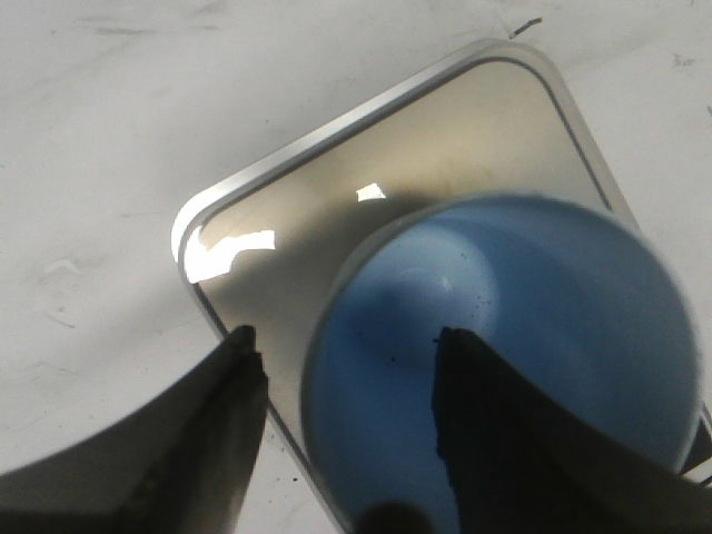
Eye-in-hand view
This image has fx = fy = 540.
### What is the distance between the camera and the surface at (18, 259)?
It's 20.5 centimetres away.

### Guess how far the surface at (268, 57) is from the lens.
The camera is 20.9 centimetres from the surface at (268, 57).

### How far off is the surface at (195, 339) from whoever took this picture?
The depth is 21.3 centimetres.

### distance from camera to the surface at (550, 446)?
Approximately 7.7 centimetres.

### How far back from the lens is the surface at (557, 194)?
About 18.6 centimetres.

